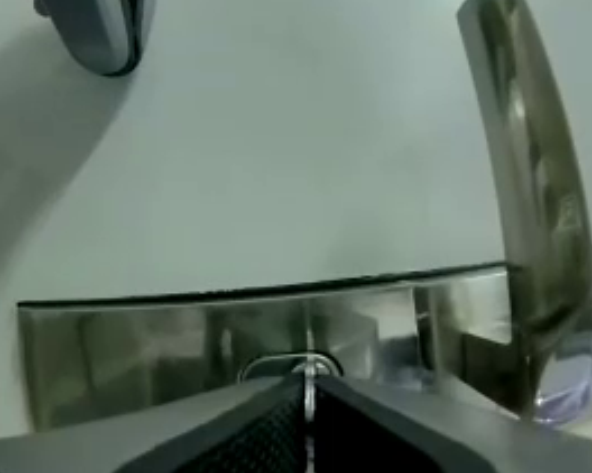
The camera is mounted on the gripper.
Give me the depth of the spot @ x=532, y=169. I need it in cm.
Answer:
7.4 cm.
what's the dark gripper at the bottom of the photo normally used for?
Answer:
grabbing and holding things
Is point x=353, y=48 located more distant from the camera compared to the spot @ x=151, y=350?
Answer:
Yes.
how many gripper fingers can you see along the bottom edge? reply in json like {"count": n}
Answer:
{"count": 2}
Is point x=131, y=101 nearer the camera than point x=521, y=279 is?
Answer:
No.
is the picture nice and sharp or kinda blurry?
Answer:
it's fairly soft and blurry, with little fine detail.
